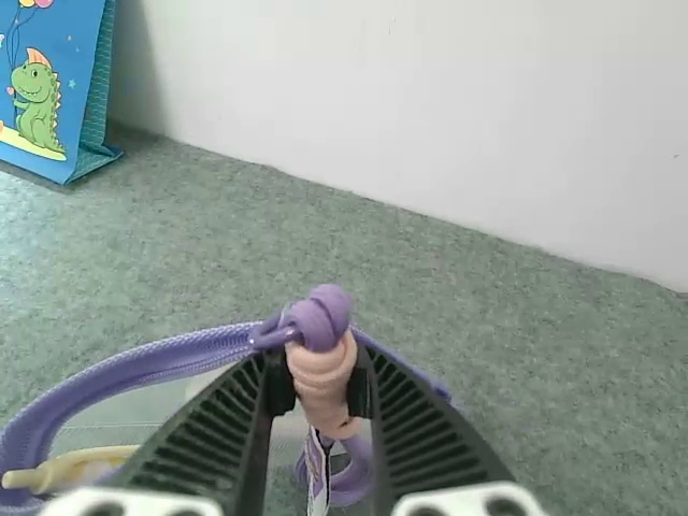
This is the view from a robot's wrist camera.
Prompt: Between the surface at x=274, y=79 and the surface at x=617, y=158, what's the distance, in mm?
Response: That's roughly 337mm.

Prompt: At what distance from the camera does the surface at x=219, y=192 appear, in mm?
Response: The camera is 536mm from the surface at x=219, y=192.

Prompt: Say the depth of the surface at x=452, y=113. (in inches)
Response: About 18.2in from the camera.

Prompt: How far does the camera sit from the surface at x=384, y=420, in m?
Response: 0.097m or so.

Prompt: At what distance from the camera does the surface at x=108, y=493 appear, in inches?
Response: That's 2.8in.

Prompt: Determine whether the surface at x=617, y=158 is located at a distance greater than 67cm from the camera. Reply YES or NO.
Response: NO.

